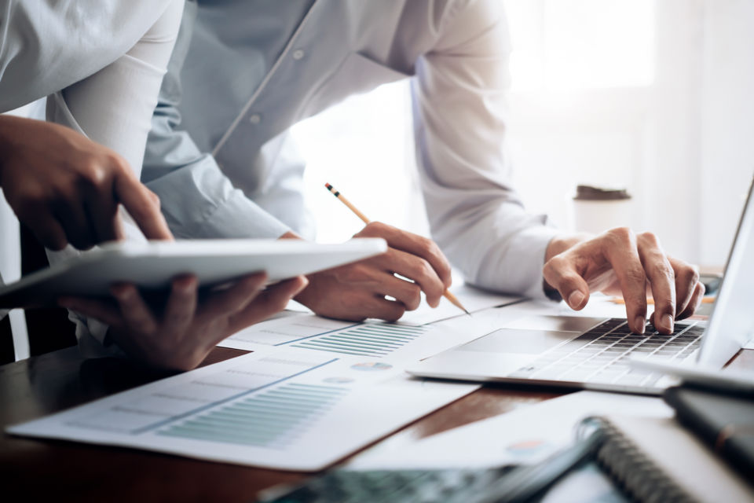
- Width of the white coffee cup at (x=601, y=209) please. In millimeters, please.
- roughly 82 millimeters
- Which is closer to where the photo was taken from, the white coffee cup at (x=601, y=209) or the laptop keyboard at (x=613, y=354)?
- The laptop keyboard is closer.
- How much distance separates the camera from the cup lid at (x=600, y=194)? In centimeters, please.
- It's 145.4 centimeters away.
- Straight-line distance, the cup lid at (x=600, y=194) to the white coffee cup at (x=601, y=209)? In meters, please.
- Roughly 0.023 meters.
